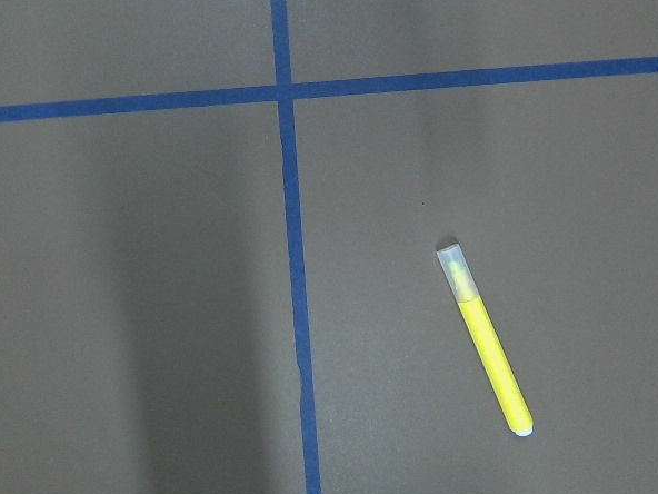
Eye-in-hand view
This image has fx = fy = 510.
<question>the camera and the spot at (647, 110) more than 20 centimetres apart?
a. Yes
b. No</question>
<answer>a. Yes</answer>
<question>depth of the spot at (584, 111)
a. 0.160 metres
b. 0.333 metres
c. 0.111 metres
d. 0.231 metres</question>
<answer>b. 0.333 metres</answer>
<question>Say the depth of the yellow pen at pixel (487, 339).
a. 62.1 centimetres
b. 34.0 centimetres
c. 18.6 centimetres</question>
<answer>b. 34.0 centimetres</answer>
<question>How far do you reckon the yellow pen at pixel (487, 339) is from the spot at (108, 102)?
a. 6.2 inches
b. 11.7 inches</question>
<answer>b. 11.7 inches</answer>
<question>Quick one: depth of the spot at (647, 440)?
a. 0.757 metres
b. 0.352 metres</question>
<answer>b. 0.352 metres</answer>
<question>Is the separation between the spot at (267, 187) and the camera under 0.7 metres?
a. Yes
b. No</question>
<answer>a. Yes</answer>
